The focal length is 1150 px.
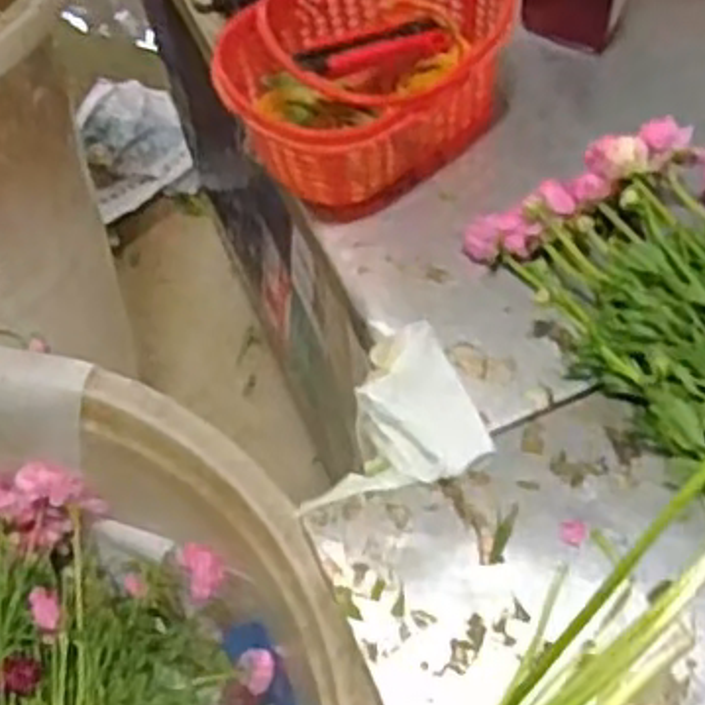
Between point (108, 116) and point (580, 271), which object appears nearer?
point (580, 271)

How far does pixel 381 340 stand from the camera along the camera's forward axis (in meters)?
0.743

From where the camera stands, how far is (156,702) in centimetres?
105.3

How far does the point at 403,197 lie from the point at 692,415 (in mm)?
261

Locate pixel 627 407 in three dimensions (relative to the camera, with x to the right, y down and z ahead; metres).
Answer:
(0.169, 0.034, 0.700)

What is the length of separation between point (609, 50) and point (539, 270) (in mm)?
225

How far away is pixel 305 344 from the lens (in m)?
1.265

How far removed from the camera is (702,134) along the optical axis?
0.819m

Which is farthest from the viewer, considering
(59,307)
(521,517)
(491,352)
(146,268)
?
(146,268)

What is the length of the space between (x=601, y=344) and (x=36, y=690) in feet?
2.060

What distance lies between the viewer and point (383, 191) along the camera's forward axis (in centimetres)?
79.2

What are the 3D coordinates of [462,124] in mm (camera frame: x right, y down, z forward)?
(75, -155, 792)

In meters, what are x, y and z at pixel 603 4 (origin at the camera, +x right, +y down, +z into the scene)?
(0.177, -0.244, 0.816)

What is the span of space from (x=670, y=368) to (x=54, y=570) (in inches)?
25.76

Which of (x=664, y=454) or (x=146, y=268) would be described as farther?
(x=146, y=268)

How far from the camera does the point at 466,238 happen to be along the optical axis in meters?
0.757

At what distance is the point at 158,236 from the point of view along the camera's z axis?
1.753 metres

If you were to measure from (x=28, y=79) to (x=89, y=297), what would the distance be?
252 millimetres

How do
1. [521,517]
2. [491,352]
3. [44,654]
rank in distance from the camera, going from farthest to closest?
1. [44,654]
2. [491,352]
3. [521,517]

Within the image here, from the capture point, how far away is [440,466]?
0.680 m

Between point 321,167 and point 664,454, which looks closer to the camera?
point 664,454

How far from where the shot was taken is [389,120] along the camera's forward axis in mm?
736

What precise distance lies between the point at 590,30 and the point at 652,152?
15.3 cm
